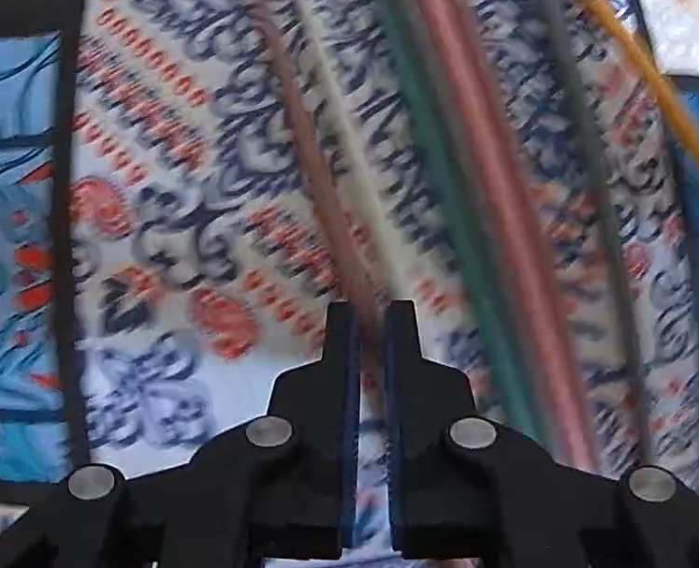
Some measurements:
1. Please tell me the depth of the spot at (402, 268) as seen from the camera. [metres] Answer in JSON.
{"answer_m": 0.140}
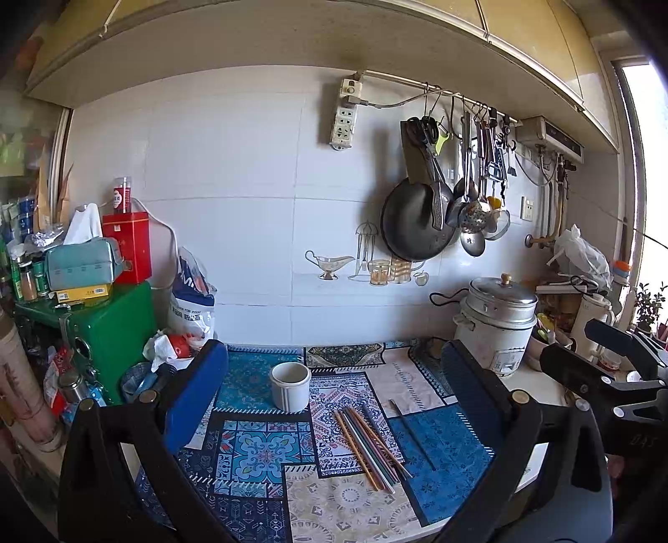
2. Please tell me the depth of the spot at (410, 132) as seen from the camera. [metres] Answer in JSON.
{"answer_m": 0.571}
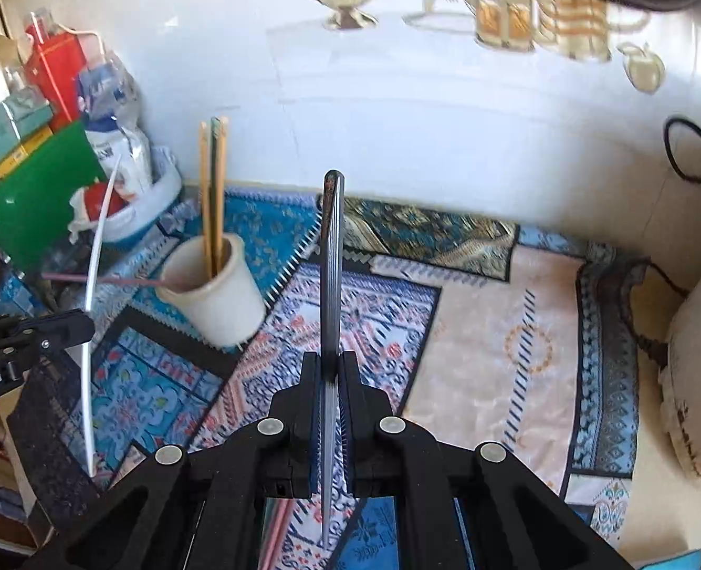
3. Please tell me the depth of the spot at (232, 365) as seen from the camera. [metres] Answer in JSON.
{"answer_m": 0.322}
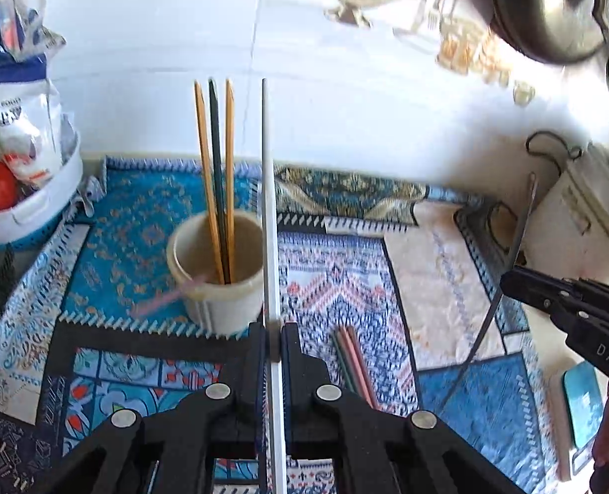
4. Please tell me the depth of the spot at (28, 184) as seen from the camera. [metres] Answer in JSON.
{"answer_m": 0.237}
